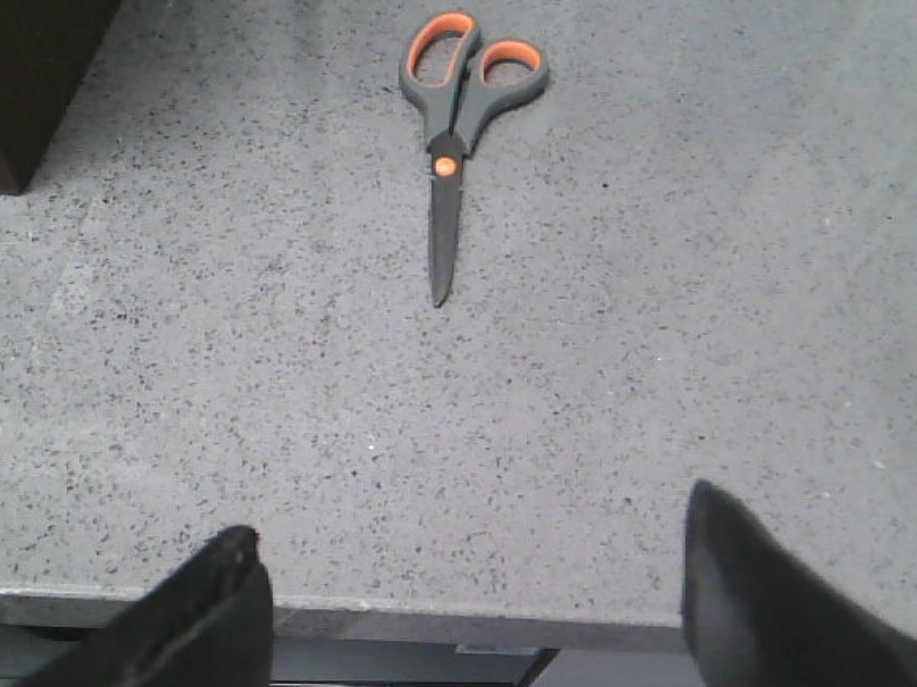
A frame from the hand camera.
> Homework: in the wrist camera image, how far above or below the gripper axis is the scissors at pixel (x=451, y=127)?
up 4.3 centimeters
> You're trying to reach the scissors at pixel (x=451, y=127). Move left or right?
left
> Tool tip moves 60 centimeters along its heading. Still short of the scissors at pixel (x=451, y=127) afterwards? (Y/N)
N
